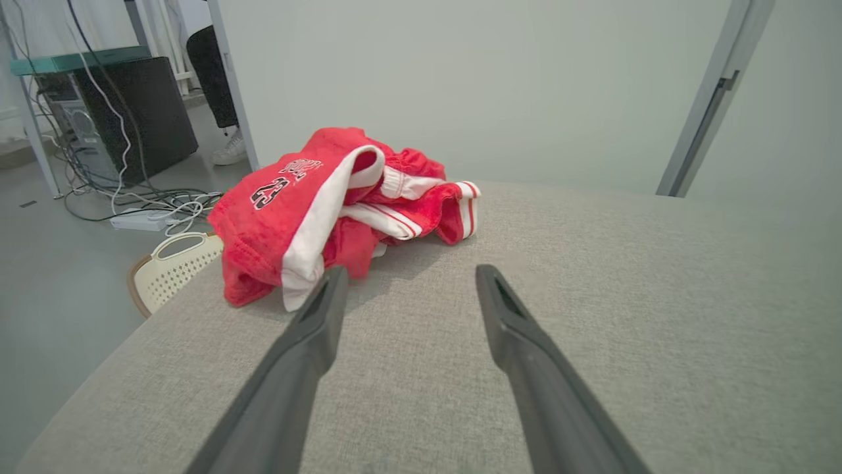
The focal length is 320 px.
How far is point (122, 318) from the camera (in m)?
0.717
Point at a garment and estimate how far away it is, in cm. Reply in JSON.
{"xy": [329, 203], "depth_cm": 19.3}
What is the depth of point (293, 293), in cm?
23.5
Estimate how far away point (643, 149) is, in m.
0.649
